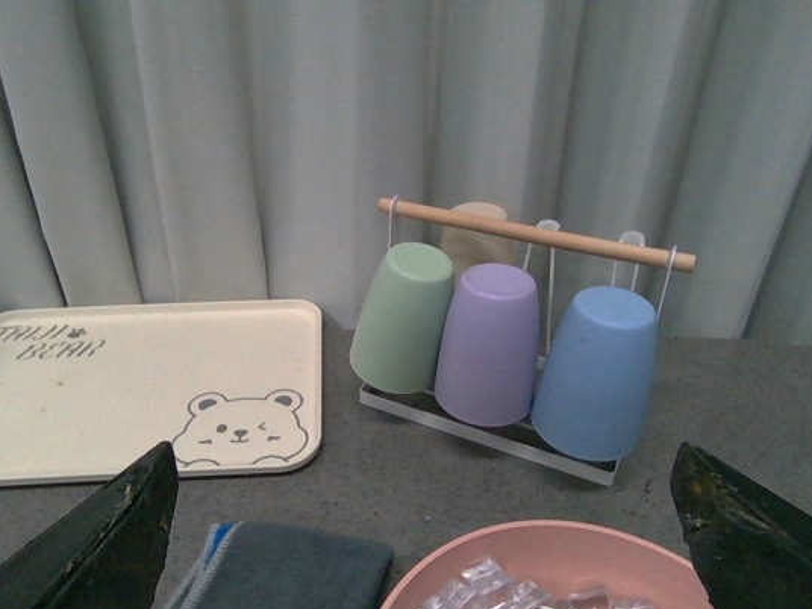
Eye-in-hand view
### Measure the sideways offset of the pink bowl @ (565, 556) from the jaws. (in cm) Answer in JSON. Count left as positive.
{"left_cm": -10.0}

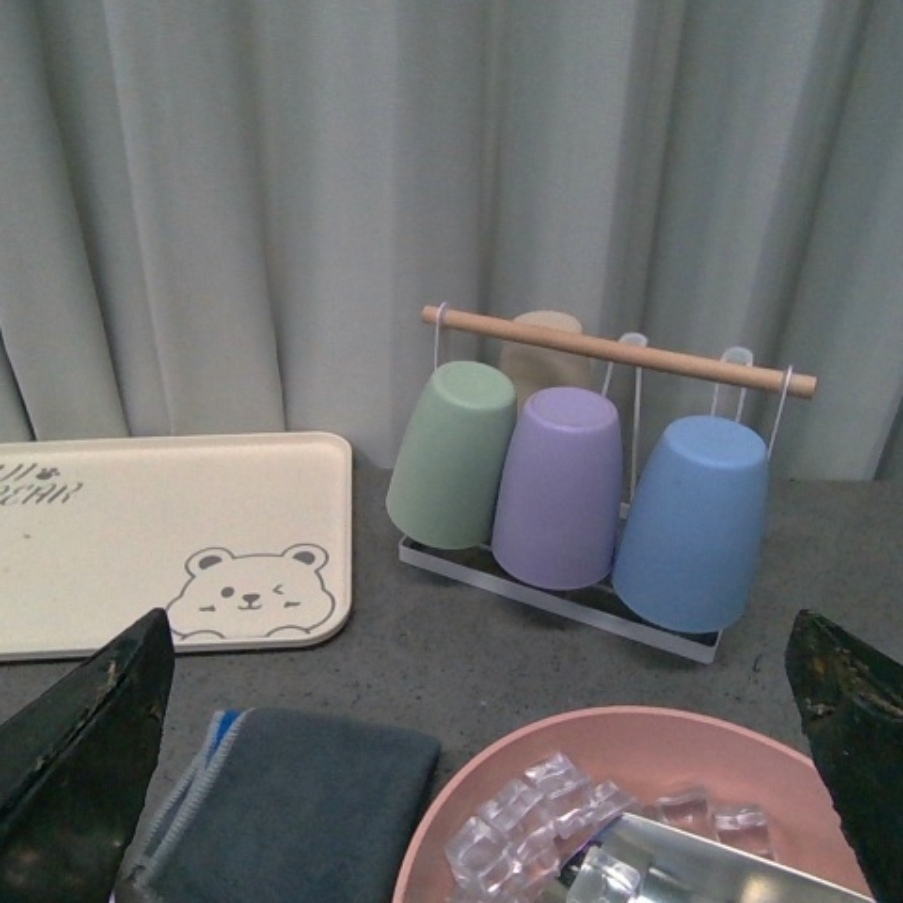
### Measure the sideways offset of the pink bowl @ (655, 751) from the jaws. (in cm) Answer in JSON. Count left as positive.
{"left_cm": -10.0}

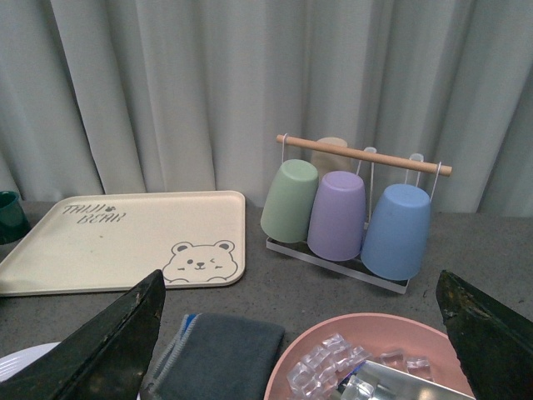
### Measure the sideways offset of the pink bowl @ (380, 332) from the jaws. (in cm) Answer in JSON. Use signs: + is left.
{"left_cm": -10.1}

